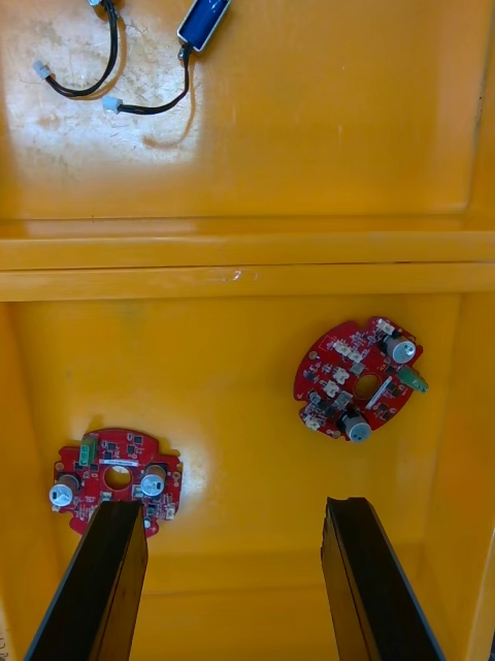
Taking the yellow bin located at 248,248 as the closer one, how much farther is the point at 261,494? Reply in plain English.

The distance from the camera to the point at 261,494 minus the distance to the yellow bin located at 248,248 comes out to 11.7 cm.

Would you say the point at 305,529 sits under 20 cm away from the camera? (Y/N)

N.

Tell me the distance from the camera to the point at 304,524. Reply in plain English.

The camera is separated from the point at 304,524 by 32.2 cm.

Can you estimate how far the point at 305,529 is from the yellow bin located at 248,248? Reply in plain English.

Going straight from the yellow bin located at 248,248 to the point at 305,529 covers 24.5 cm.

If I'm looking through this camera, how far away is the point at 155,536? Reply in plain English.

The range from the camera to the point at 155,536 is 31.9 cm.

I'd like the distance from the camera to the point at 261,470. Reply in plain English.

The point at 261,470 lies at roughly 30.4 cm from the camera.

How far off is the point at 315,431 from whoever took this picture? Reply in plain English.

The depth of the point at 315,431 is 29.6 cm.

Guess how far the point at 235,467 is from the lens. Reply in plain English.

The camera sees the point at 235,467 at a depth of 30.2 cm.

